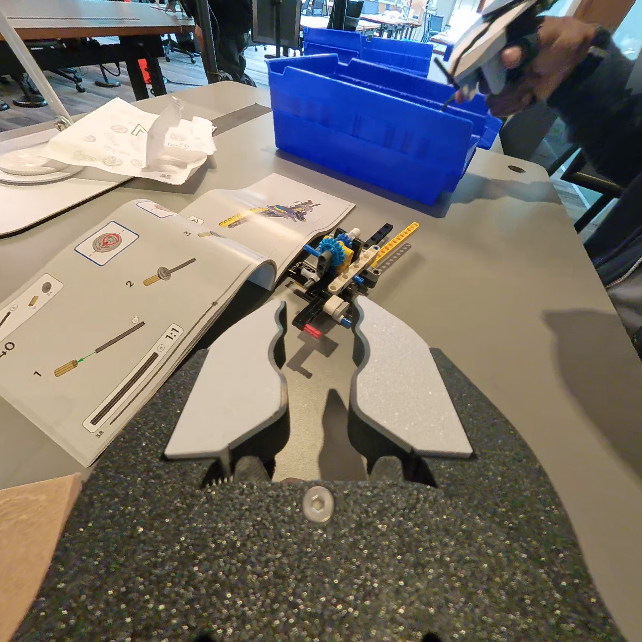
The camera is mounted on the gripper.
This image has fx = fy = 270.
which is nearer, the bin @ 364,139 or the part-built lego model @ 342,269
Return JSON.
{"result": "part-built lego model"}
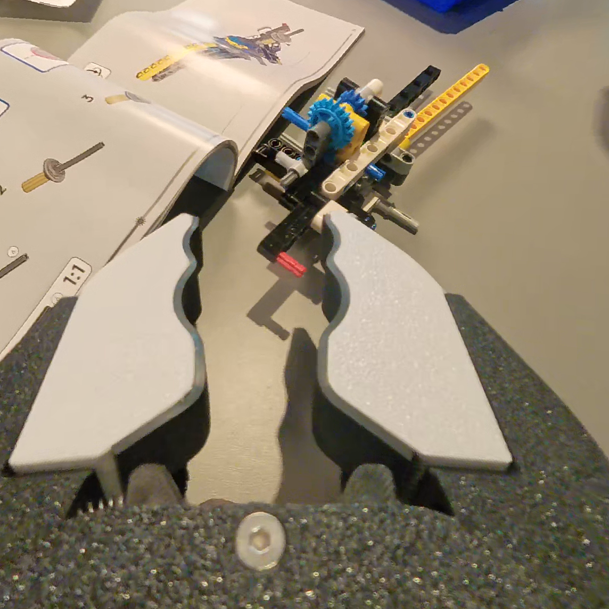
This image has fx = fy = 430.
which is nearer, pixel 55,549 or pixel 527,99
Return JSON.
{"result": "pixel 55,549"}
